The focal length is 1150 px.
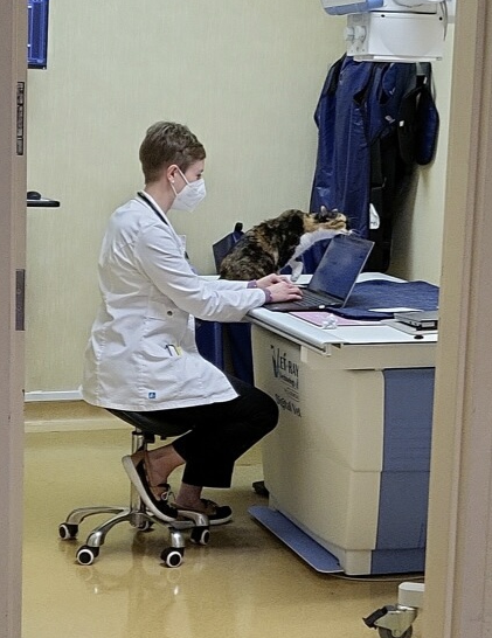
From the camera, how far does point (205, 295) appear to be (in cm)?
343

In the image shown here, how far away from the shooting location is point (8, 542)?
186 cm

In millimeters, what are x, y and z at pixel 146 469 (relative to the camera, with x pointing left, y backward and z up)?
(310, -3599, -469)

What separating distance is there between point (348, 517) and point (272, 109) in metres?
2.21

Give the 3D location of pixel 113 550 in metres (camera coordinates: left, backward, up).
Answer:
(0.41, -3.59, -0.72)

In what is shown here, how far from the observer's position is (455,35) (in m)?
2.04

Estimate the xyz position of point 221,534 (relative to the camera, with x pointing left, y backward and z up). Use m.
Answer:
(0.08, -3.77, -0.70)

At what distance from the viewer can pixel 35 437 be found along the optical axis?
15.6 feet

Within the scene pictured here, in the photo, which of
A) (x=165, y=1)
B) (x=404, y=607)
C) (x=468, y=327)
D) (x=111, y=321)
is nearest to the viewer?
(x=468, y=327)

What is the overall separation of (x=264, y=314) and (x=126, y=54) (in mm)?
1721

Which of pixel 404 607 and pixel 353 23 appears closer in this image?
pixel 404 607

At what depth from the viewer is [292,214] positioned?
13.3 feet

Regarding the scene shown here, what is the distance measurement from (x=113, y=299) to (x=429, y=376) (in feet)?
3.15

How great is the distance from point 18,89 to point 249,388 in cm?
200

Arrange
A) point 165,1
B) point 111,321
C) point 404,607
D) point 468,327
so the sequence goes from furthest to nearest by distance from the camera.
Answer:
point 165,1
point 111,321
point 404,607
point 468,327

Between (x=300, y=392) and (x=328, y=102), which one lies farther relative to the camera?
(x=328, y=102)

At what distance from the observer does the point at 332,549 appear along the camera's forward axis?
345cm

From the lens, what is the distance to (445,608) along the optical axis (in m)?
2.08

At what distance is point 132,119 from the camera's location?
15.6 feet

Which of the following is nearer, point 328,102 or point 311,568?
point 311,568

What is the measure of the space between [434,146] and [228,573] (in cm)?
186

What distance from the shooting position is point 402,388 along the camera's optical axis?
10.5 feet

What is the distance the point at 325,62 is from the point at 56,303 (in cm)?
154
